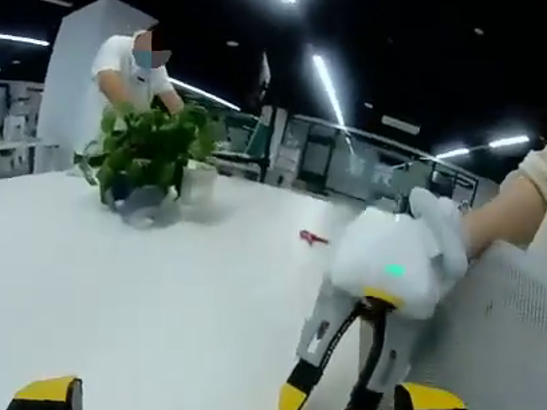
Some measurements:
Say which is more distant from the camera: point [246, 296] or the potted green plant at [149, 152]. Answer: The potted green plant at [149, 152], I'd say.
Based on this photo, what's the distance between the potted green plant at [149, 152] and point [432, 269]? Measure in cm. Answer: That's roughly 64.0 cm.
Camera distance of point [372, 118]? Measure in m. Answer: I'd estimate 4.662 m.
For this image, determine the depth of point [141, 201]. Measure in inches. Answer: Point [141, 201] sits about 21.2 in away.
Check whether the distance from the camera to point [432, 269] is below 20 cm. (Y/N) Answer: Y
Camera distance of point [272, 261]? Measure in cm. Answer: Approximately 53.8 cm.
